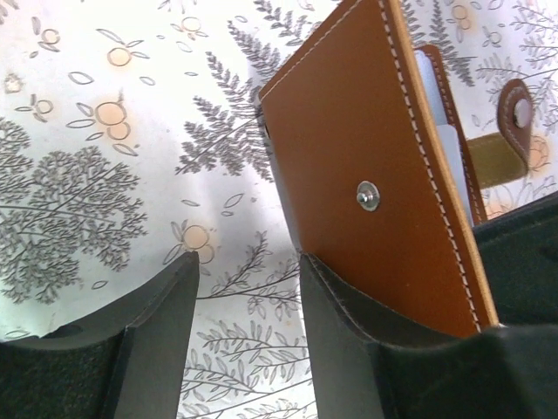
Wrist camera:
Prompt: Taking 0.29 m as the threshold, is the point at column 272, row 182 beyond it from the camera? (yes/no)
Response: No.

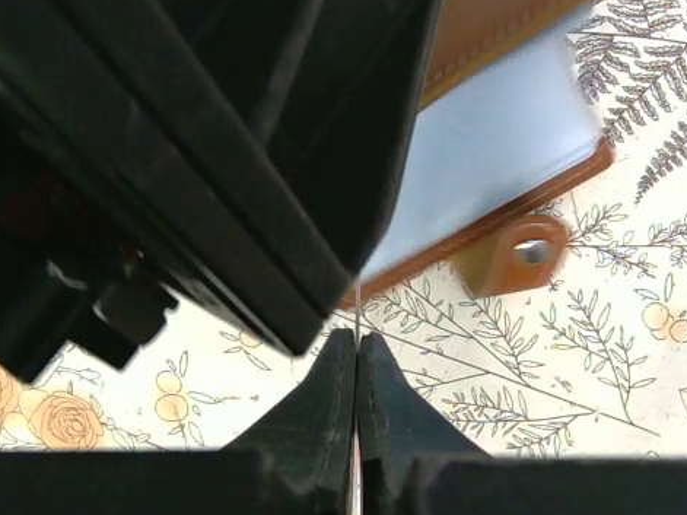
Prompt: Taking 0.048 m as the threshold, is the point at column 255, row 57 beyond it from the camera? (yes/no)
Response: Yes.

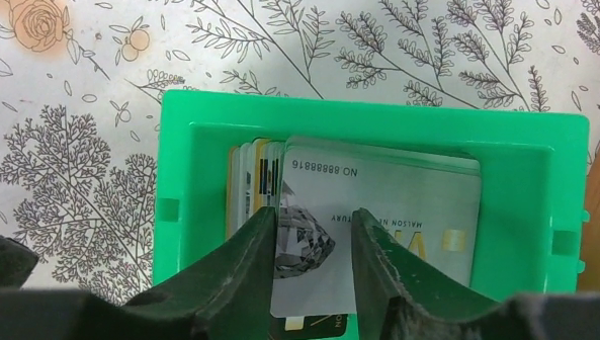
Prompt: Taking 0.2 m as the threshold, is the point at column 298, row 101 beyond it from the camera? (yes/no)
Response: No.

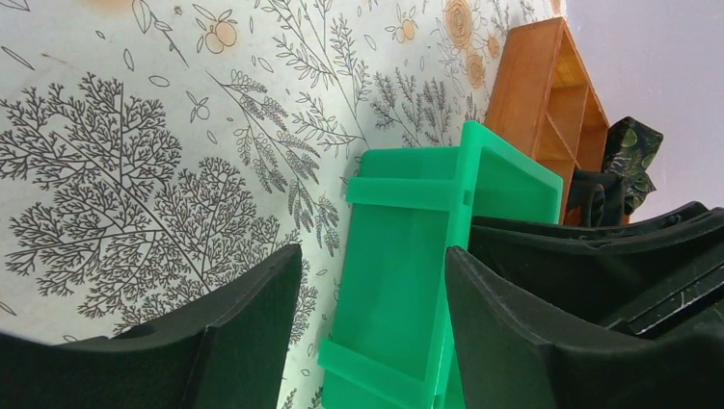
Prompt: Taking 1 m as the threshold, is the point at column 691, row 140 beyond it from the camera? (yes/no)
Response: No.

